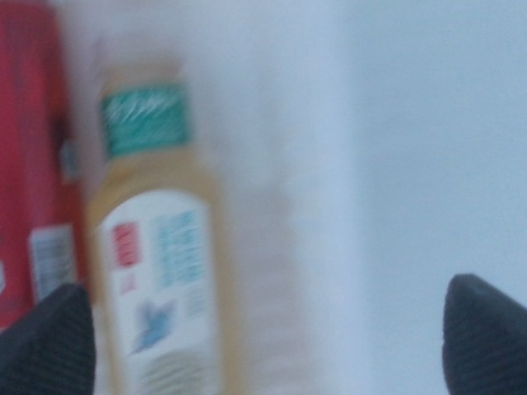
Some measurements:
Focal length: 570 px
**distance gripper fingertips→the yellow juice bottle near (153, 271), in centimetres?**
About 11.9 centimetres.

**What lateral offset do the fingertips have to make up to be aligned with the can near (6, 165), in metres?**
0.106 metres to the left.

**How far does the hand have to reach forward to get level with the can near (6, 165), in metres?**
About 0.131 metres.

